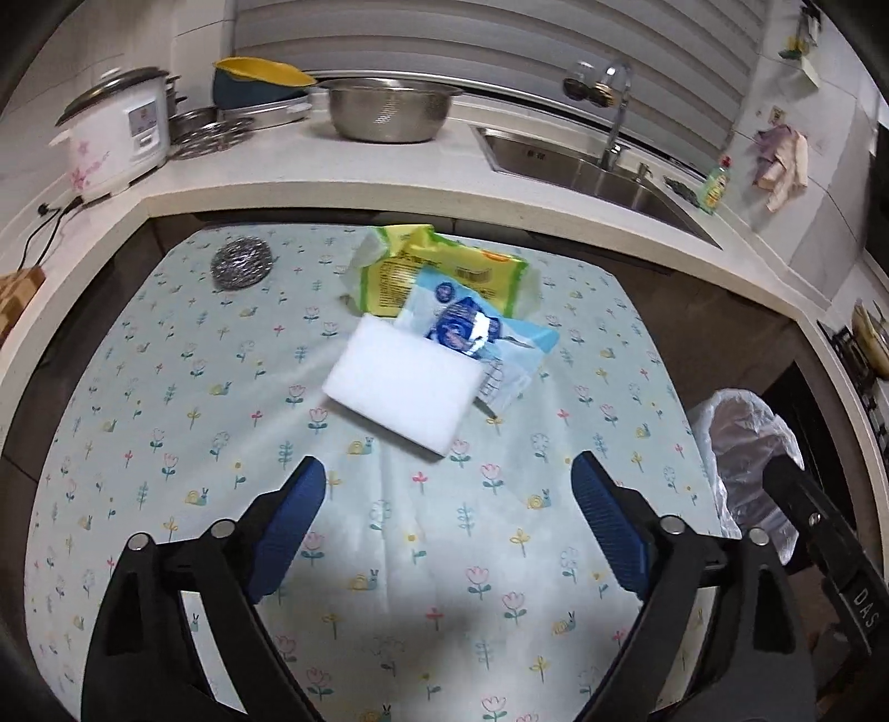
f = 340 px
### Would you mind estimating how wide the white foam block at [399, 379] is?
Around 67 millimeters, I'd say.

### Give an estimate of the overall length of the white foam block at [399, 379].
Around 98 millimeters long.

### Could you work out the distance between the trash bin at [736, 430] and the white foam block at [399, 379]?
About 499 millimeters, straight-line.

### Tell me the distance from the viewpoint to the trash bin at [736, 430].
370 millimeters.

